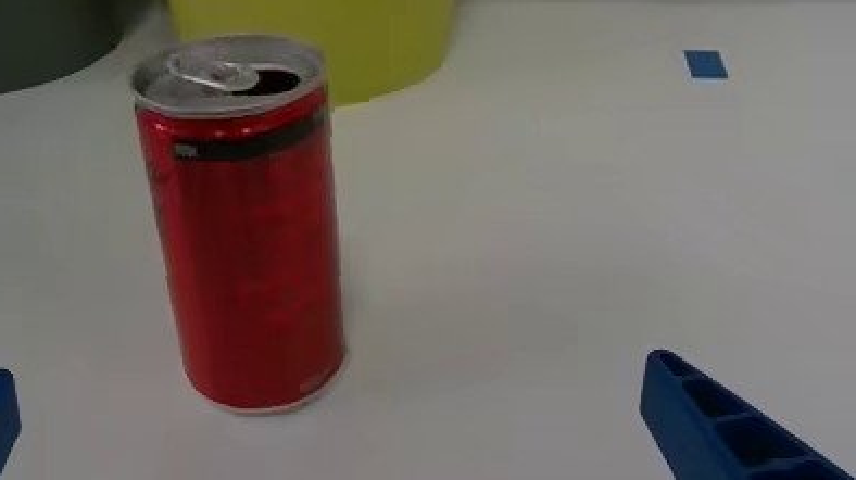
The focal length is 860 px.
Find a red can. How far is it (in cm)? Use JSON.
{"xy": [237, 159], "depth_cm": 21.1}
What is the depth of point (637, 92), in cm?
43.9
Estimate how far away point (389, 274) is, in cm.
31.5
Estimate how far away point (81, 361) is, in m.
0.282
